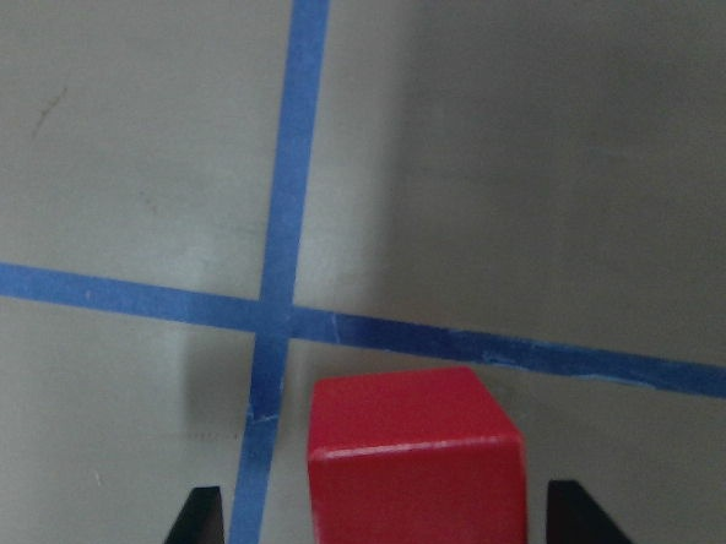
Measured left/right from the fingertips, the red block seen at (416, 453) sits 6 mm right.
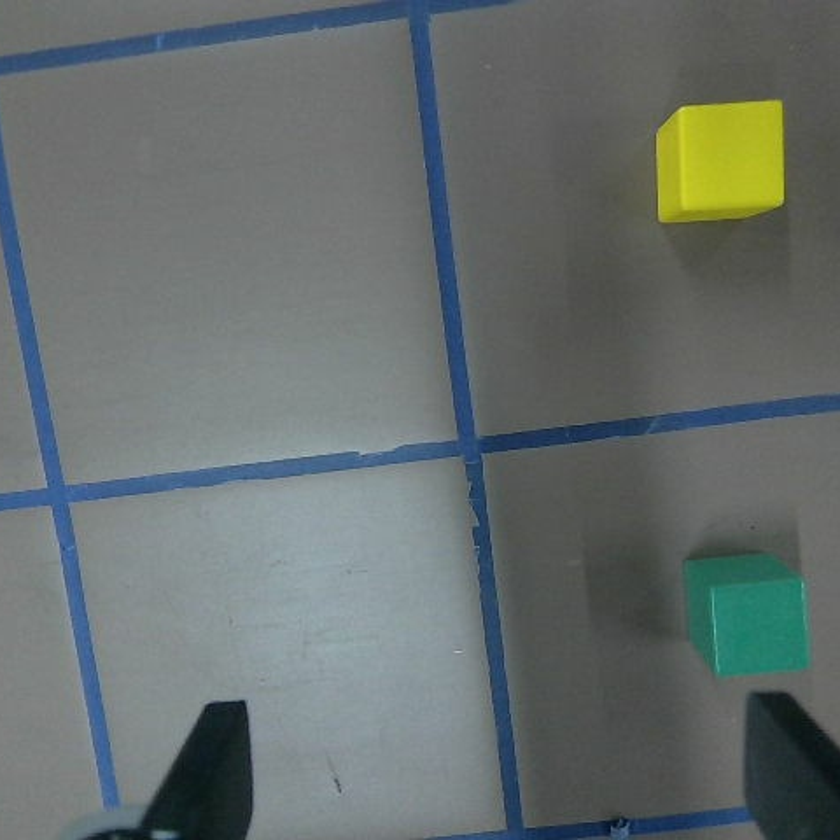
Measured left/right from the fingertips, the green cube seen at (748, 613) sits 149 mm right.
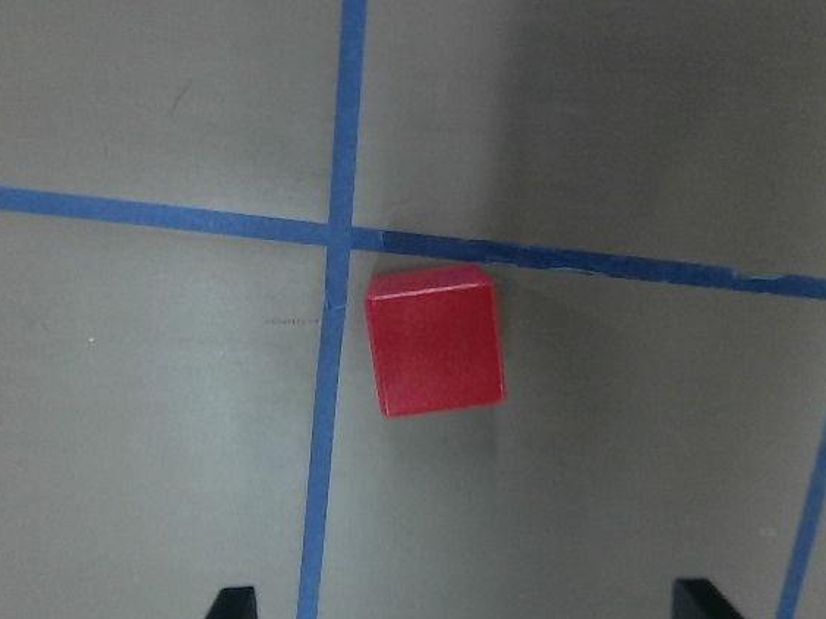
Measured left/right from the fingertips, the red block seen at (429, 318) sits 5 mm left.
